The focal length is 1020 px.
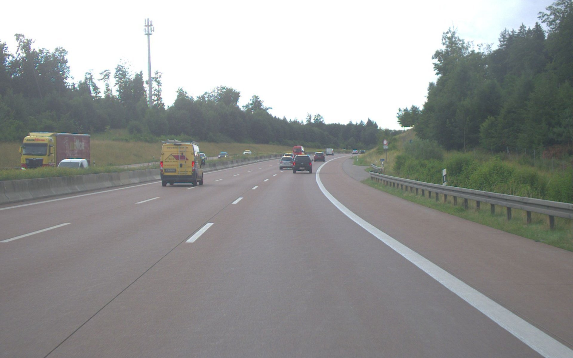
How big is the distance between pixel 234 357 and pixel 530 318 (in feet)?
11.6

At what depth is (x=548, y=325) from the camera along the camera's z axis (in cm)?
964

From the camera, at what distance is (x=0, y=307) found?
418 inches

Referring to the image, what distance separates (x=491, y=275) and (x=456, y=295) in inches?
86.1

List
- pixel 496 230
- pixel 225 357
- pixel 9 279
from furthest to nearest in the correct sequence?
pixel 496 230 > pixel 9 279 > pixel 225 357

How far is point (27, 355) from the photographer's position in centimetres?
800

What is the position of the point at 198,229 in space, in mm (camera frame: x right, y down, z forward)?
(-1905, 1195, 22670)

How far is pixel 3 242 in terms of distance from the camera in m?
18.8

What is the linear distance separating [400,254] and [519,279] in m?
3.71

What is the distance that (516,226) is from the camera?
23535 millimetres

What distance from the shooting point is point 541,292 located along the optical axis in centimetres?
1215

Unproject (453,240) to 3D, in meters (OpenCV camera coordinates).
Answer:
(3.33, 1.26, 20.13)

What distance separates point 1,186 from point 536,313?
27995 mm

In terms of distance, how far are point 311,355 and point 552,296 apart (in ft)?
15.3

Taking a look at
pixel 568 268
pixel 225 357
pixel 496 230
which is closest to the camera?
pixel 225 357

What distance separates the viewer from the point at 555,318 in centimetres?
1003

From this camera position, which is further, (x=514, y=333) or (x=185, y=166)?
(x=185, y=166)

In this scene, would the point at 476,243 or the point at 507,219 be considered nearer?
the point at 476,243

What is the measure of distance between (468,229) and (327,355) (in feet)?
51.3

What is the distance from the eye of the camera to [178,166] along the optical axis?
57.0 m

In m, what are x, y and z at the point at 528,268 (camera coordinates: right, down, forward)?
(3.54, 1.34, 14.83)

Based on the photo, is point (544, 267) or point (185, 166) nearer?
point (544, 267)

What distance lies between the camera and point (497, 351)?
8.34m
